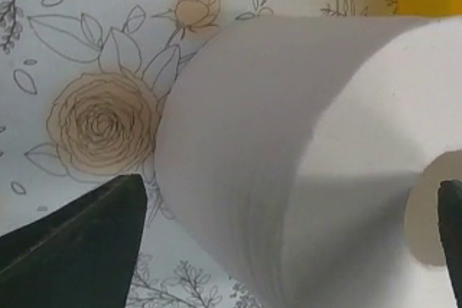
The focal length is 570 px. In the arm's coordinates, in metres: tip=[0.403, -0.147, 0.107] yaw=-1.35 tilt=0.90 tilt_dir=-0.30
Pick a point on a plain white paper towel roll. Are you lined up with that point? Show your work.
Plain white paper towel roll: pixel (314, 133)
Where the gripper would land if lowered straight down: (289, 192)
Error right in the picture ≈ -0.003 m
Error up in the picture ≈ 0.017 m
Picture right, in the arm's axes = (cos(yaw), sin(yaw)) = (cos(-1.35), sin(-1.35)) = (0.219, -0.976)
Picture up, in the arm's axes = (-sin(yaw), cos(yaw)) = (0.976, 0.219)
Move = error right × picture right + error up × picture up = -0.003 × (0.219, -0.976) + 0.017 × (0.976, 0.219) = (0.016, 0.007) m
Target = tip + move = (0.403, -0.147) + (0.016, 0.007) = (0.419, -0.140) m
Distance to move = √(0.016² + 0.007²) = 0.017 m
Lined up (within 0.02 m)? 0.017 < 0.02, so yes
